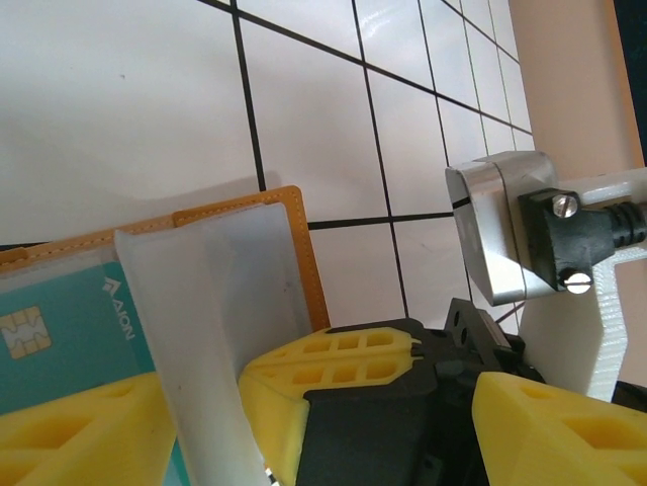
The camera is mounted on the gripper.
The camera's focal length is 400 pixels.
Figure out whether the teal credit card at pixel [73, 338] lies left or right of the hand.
left
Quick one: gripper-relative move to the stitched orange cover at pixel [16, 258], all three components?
left 8.3 cm, up 2.2 cm, forward 2.4 cm
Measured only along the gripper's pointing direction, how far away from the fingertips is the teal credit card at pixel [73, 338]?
1.4 cm
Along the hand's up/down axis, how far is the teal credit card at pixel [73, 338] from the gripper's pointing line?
up 0.4 cm
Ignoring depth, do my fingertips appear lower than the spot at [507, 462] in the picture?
no
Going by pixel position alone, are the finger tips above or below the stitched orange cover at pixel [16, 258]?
below
